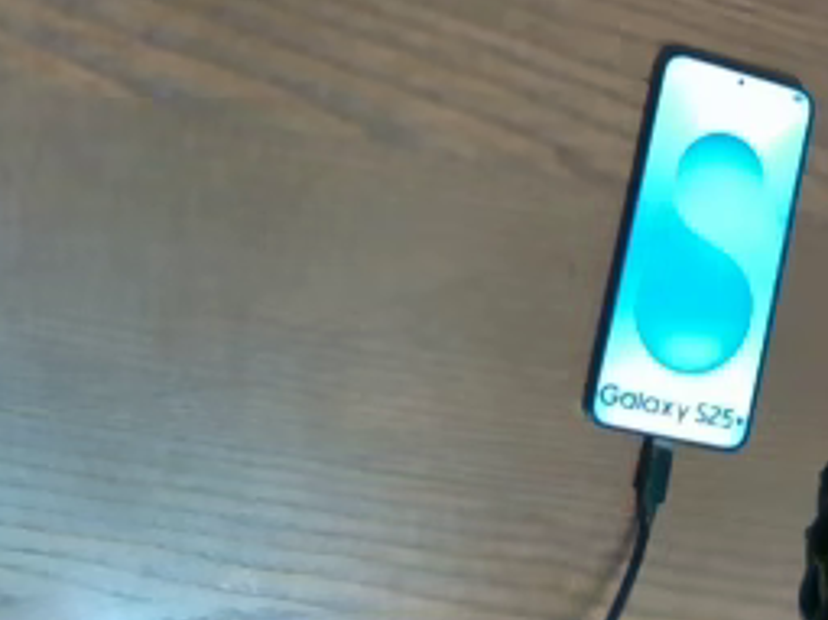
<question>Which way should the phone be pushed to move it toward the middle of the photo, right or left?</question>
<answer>left</answer>
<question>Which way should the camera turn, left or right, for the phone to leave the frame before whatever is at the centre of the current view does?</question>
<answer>left</answer>
